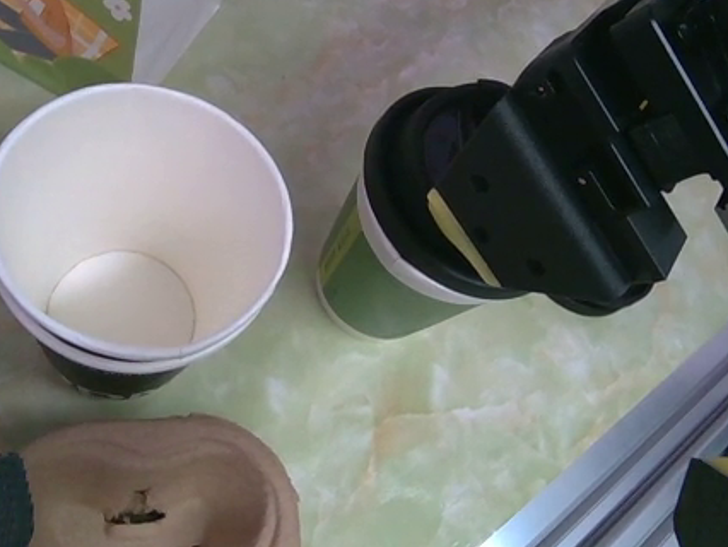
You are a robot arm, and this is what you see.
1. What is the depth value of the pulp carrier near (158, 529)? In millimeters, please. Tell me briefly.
Estimated at 259 millimetres.
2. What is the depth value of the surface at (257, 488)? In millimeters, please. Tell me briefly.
Estimated at 243 millimetres.
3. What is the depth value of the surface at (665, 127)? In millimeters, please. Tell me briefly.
Estimated at 156 millimetres.
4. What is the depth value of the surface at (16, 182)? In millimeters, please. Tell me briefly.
Estimated at 195 millimetres.
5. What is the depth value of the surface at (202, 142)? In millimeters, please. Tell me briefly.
Estimated at 225 millimetres.
